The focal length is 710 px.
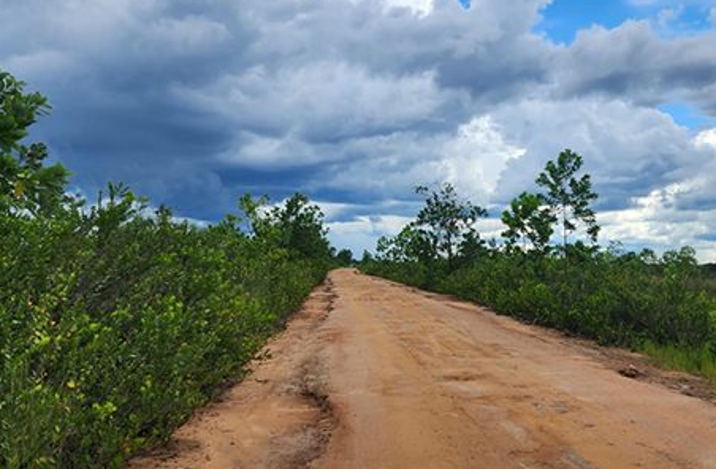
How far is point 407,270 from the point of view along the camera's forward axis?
4438 centimetres

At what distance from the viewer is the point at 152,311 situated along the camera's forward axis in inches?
231

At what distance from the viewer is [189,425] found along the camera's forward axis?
623 centimetres

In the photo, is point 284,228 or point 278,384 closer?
point 278,384

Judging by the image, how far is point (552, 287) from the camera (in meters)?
17.3

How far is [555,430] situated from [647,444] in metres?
0.71

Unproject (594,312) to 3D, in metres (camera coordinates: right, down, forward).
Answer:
(4.69, 1.56, 13.68)

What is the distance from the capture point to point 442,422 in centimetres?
595

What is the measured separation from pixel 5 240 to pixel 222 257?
15.1 ft

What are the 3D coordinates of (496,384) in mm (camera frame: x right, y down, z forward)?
(1517, 1631, 7646)

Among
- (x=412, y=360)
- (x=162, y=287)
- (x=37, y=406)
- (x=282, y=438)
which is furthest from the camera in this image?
(x=412, y=360)

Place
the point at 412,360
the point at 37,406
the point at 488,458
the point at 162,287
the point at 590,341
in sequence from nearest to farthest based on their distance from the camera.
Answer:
the point at 37,406 < the point at 488,458 < the point at 162,287 < the point at 412,360 < the point at 590,341

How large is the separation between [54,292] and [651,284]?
11.8m

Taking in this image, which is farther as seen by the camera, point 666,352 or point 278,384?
point 666,352

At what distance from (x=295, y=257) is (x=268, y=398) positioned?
24840 mm

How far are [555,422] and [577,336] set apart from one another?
8.47 meters

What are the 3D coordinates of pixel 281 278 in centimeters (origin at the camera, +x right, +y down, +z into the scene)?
(-200, 115, 1897)

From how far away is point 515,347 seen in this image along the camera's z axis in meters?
11.2

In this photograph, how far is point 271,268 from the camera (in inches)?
731

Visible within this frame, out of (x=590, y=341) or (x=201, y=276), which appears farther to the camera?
(x=590, y=341)

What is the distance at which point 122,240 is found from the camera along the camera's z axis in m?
7.11

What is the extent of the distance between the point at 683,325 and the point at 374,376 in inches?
266

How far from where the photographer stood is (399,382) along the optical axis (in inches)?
309
